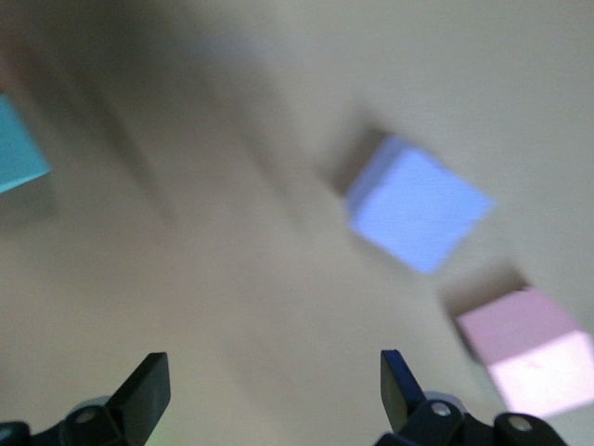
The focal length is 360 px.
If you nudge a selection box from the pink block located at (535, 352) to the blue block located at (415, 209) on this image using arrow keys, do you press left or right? left
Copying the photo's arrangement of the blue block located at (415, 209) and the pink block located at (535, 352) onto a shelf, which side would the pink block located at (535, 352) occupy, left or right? right
